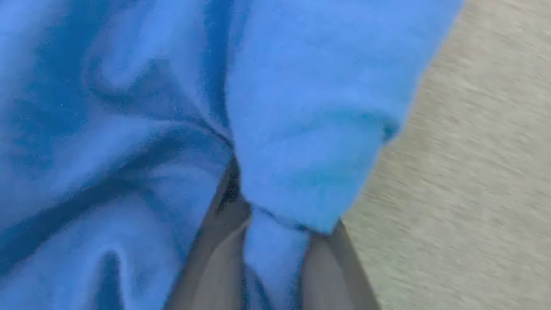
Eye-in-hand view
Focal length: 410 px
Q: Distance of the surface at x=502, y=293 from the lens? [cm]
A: 15.2
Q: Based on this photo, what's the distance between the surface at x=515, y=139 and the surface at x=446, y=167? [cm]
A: 2.8
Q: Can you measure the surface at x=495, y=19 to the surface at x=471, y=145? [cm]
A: 4.8
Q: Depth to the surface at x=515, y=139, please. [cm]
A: 14.9
